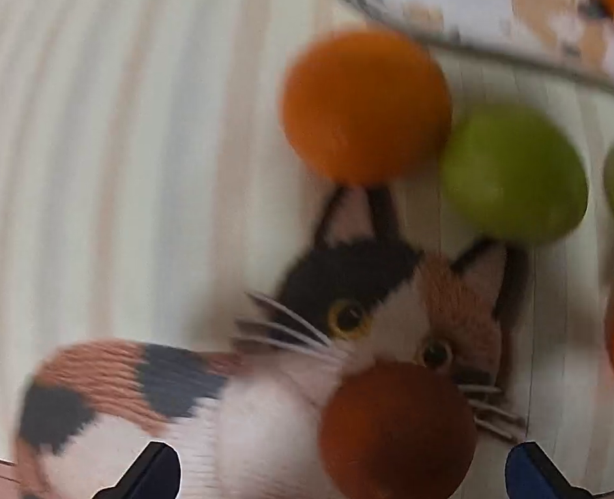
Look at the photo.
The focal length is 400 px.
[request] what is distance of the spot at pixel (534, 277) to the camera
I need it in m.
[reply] 0.156 meters.
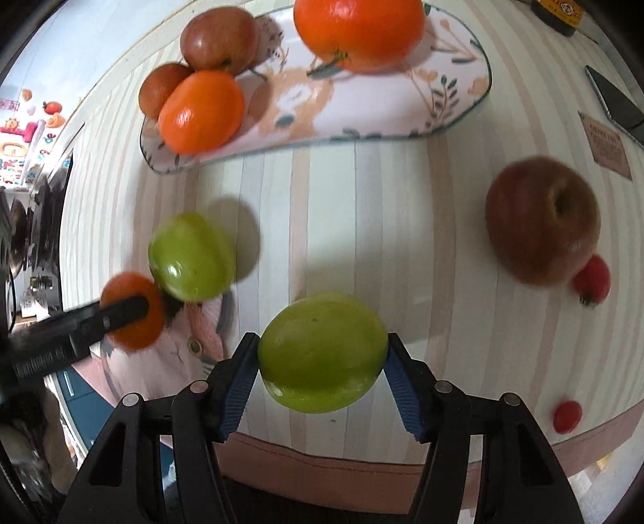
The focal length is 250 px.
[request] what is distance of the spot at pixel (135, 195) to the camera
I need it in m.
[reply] 0.190 meters.
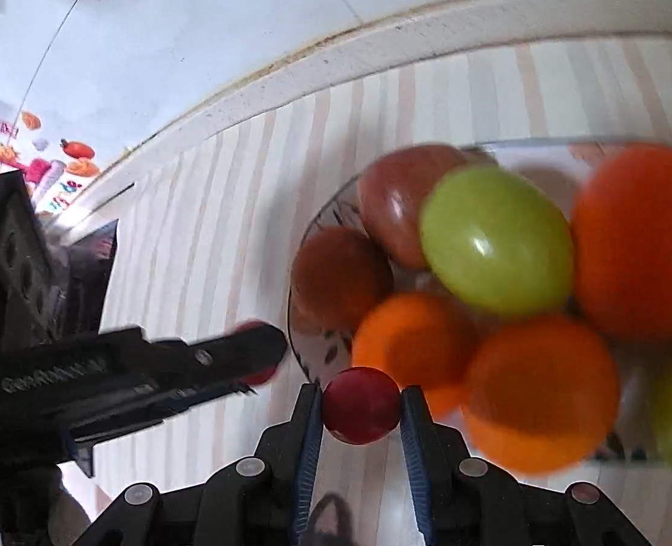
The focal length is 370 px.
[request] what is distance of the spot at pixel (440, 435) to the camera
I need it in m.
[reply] 0.083 meters.
